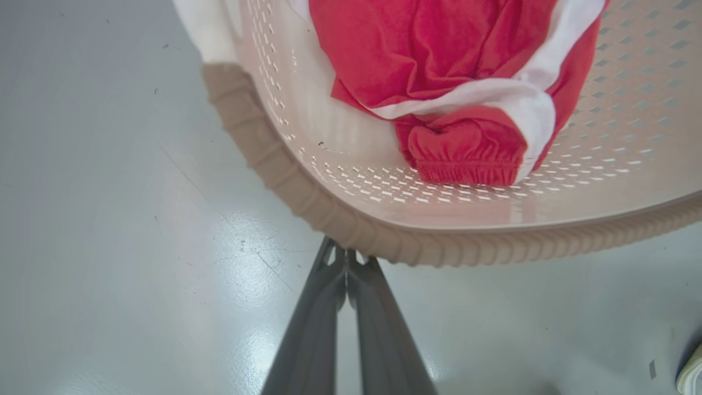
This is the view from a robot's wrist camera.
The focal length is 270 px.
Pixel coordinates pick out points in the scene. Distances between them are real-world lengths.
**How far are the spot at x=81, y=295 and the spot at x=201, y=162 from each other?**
15.3 cm.

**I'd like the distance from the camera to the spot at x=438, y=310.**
29.1 cm.

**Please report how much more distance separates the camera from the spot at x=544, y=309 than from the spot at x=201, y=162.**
11.3 cm.

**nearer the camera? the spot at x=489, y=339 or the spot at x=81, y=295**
The spot at x=81, y=295.

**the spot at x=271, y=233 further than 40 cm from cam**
No.

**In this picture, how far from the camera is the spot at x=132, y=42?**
18.4 cm.

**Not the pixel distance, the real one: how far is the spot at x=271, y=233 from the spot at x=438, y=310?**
19.6 cm.

